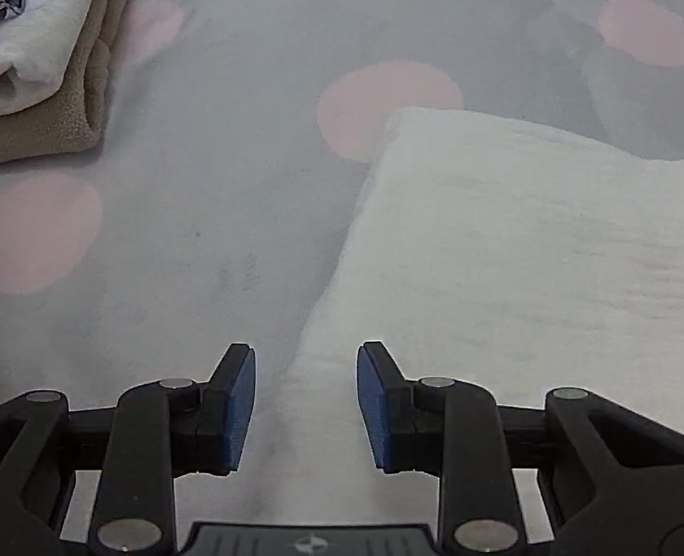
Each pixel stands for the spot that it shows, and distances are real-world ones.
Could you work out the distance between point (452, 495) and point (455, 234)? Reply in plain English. As the crow flies, point (452, 495) to point (455, 234) is 142 mm.
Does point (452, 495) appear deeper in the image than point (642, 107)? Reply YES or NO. NO.
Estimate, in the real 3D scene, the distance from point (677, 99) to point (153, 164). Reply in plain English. The direct distance between point (677, 99) and point (153, 164) works out to 287 mm.
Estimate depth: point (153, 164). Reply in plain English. Seen from the camera, point (153, 164) lies at a depth of 282 mm.
